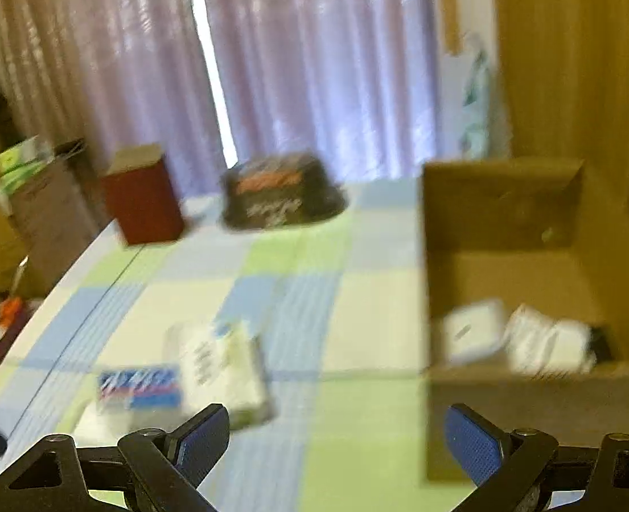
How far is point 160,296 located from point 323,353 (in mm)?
266

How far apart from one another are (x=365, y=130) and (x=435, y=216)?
1112 mm

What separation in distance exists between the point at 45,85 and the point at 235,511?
199.8cm

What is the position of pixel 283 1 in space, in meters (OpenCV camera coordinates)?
(-0.119, -0.912, 1.326)

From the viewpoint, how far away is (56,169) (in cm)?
129.9

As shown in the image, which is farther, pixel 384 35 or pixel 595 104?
pixel 384 35

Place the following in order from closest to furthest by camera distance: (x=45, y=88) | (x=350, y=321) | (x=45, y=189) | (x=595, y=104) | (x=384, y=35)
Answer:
1. (x=350, y=321)
2. (x=595, y=104)
3. (x=45, y=189)
4. (x=384, y=35)
5. (x=45, y=88)

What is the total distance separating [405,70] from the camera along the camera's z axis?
1.377 m

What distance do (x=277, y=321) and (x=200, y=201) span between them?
1.366 ft

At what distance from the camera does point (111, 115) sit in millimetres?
1574

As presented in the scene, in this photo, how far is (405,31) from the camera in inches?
51.06

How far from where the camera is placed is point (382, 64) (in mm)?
1387

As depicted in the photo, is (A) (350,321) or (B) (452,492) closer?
(B) (452,492)

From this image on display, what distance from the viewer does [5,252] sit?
1.074 meters

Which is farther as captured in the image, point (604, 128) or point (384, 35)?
point (384, 35)

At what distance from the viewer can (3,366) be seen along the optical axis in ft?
1.602

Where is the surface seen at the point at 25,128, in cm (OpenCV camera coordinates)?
(-141.7, -67.1, 168.4)

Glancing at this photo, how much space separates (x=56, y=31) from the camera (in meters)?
1.405

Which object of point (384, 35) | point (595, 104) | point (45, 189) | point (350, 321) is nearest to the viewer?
point (350, 321)

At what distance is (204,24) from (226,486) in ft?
5.013

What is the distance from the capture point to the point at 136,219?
0.665 metres

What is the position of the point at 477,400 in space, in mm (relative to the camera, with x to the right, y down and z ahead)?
(91, 79, 216)

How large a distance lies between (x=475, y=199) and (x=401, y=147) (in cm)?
112.1
